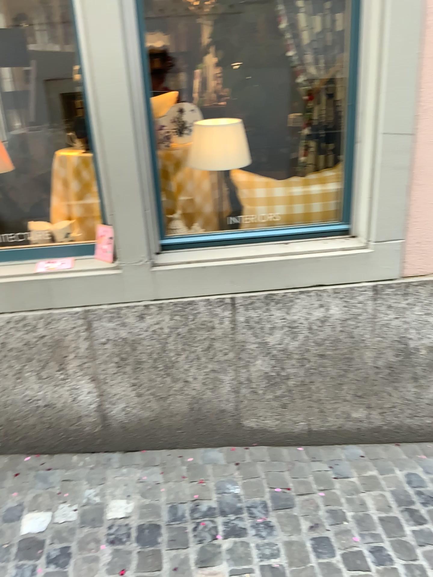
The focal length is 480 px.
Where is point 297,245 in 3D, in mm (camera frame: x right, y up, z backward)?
(357, 159, -2096)

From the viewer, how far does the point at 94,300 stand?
6.59ft

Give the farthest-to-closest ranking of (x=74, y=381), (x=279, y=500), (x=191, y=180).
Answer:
(x=191, y=180), (x=74, y=381), (x=279, y=500)

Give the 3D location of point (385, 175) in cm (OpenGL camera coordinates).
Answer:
(69, 43, -195)

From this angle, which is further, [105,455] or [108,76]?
[105,455]

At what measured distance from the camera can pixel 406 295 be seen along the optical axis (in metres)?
2.10

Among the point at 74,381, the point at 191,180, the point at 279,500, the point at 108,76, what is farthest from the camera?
the point at 191,180

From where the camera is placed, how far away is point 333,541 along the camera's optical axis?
1.82m

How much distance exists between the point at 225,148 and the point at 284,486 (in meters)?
1.47

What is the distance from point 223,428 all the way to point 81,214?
49.2 inches

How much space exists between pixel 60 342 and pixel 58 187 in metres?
0.84

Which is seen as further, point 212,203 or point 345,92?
point 212,203

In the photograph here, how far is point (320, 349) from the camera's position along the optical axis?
215 centimetres

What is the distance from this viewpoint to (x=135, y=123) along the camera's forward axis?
176cm

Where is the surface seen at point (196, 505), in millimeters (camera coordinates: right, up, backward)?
(-78, -904, -1954)

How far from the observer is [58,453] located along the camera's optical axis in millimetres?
2215

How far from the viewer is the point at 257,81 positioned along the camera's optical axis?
10.4ft

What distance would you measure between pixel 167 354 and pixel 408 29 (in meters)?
1.58

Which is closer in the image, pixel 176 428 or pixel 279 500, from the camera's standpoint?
pixel 279 500

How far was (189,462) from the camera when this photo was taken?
2178 mm

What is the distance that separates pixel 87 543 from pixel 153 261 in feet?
3.58

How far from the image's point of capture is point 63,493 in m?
1.98

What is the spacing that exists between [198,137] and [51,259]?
0.82m
